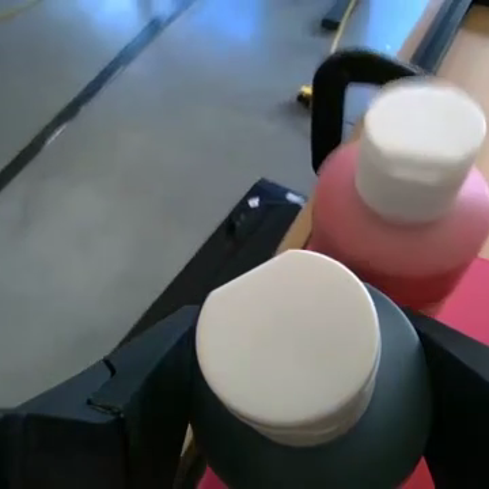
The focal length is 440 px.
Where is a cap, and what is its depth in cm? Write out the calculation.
Location: (423, 136)
Edges: (384, 216), (444, 83)
Apparent size = sqrt((444 - 384)^2 + (216 - 83)^2) = 146 px
Real size ≈ 3.5 cm
Depth = focal length * real size / apparent size = 440 * 3.5 / 146 = 10.5 cm
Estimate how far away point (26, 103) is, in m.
1.70
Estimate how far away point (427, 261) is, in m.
0.12
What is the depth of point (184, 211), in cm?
136.4
